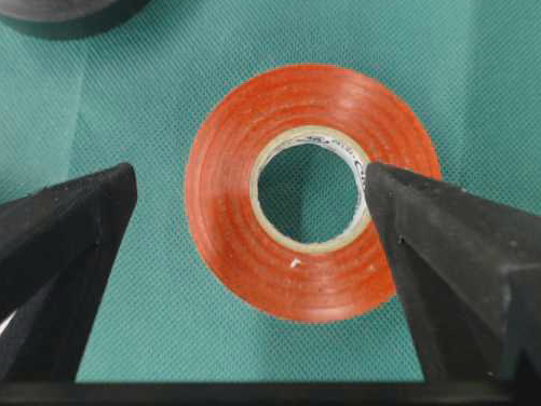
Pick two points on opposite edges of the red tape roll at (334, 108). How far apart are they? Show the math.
Physical size ≈ 7.2 cm
Edge pixels: (259, 307), (350, 71)
Size in pixels = √((350 - 259)² + (307 - 71)²) = 253 px
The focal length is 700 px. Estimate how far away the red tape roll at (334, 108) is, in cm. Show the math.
Distance from the camera = focal length · physical size / size in pixels = 700 · 7.2 / 253 = 19.9 cm
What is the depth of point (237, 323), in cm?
20.7
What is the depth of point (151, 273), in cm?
20.9
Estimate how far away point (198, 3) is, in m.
0.224
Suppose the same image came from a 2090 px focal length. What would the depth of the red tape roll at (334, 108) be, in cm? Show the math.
Distance from the camera = focal length · physical size / size in pixels = 2090 · 7.2 / 253 = 59.5 cm
